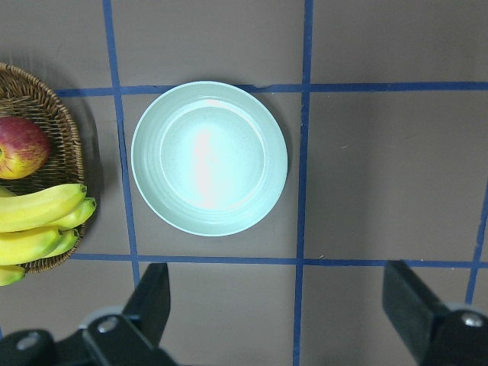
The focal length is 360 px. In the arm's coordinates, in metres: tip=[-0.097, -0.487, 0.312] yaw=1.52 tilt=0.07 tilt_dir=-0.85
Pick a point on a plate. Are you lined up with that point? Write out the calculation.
Plate: at (210, 157)
Going straight down, the gripper lands at: (276, 152)
Gap right in the image ≈ -0.086 m
Gap up in the image ≈ -0.008 m
Image right, in the arm's axes = (cos(yaw), sin(yaw)) = (cos(1.52), sin(1.52)) = (0.051, 0.999)
Image up, in the arm's axes = (-sin(yaw), cos(yaw)) = (-0.999, 0.051)
Move = gap right * image right + gap up * image up = -0.086 * (0.051, 0.999) + (-0.008) * (-0.999, 0.051) = (0.004, -0.086) m
Goal = tip + move = (-0.097, -0.487) + (0.004, -0.086) = (-0.093, -0.573) m
Distance to move = sqrt(0.004^2 + (-0.086)^2) = 0.086 m
Lined up (within 0.02 m)? 0.086 >= 0.02, so no
